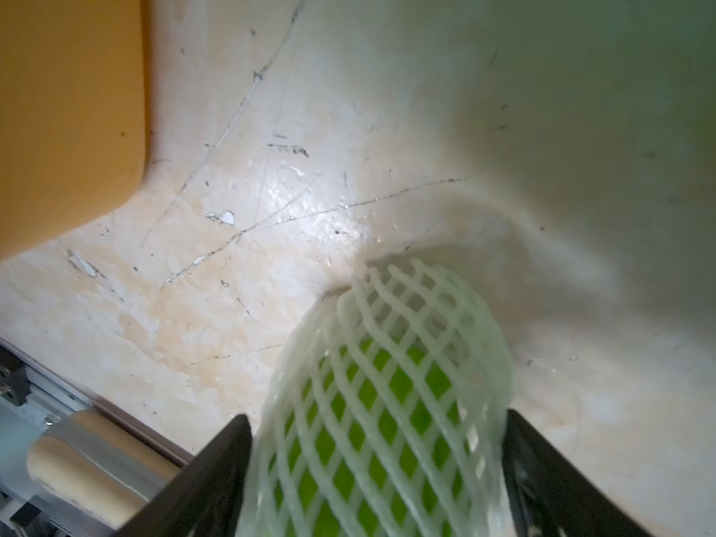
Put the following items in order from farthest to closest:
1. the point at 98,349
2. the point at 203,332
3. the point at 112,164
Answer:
the point at 98,349, the point at 203,332, the point at 112,164

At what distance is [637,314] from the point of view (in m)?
0.097

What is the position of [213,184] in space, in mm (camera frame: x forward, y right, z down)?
(130, -61, -34)

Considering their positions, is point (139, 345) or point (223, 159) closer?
point (223, 159)

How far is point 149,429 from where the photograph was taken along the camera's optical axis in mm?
265

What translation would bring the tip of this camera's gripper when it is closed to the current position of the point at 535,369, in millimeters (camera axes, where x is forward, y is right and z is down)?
(23, 67, -11)

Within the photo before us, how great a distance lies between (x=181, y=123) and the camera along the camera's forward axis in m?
0.122

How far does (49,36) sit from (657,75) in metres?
0.153

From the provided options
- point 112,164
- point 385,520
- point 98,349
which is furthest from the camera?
point 98,349

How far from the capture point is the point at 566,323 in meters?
0.107

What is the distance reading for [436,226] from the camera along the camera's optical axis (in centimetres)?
10.7

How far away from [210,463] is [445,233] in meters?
0.094

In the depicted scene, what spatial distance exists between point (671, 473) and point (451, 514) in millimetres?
122

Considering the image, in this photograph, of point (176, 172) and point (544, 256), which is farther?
point (176, 172)

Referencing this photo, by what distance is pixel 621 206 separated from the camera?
8.6cm

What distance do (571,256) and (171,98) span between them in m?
0.155

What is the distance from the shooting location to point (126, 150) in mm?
116

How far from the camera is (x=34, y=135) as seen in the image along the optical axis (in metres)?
0.084

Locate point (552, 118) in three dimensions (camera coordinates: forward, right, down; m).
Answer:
(0.082, 0.055, -0.039)

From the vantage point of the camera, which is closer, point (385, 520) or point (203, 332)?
point (385, 520)

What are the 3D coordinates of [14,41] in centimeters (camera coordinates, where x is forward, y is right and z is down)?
(7.3, -7.9, -4.9)

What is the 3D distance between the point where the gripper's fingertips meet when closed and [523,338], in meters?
0.067

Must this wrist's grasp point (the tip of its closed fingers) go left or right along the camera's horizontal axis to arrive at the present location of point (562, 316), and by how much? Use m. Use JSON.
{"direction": "right", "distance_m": 0.069}

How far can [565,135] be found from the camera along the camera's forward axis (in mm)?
83

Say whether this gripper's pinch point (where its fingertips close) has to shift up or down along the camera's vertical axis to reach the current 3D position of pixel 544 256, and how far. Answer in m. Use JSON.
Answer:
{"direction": "up", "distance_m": 0.053}

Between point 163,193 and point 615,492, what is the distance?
0.798 feet

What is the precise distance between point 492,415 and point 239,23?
0.138m
